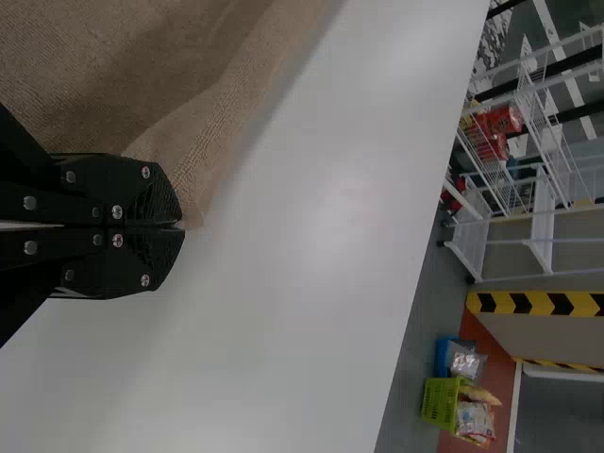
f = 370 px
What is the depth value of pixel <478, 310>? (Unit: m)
I'd estimate 2.2 m.
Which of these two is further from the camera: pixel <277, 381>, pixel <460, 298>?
Looks like pixel <460, 298>.
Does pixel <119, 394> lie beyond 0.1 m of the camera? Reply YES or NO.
YES
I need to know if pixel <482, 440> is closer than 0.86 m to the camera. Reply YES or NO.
NO
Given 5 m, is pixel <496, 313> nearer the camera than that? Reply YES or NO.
YES
